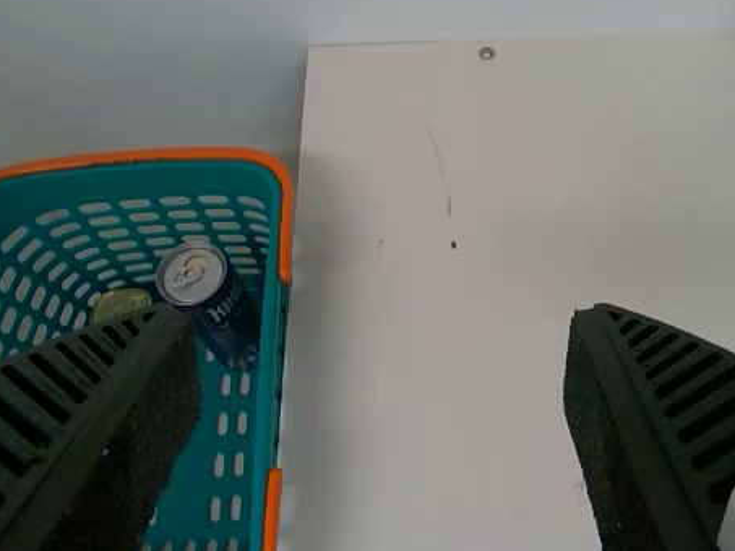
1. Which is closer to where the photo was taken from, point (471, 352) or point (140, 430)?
Point (140, 430)
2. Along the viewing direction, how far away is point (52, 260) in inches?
23.1 in
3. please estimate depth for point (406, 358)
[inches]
18.3 in
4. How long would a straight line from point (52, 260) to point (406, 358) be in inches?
13.4 in
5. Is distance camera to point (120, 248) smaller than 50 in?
Yes
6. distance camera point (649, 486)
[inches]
3.0 in
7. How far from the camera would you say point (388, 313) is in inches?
18.9 in
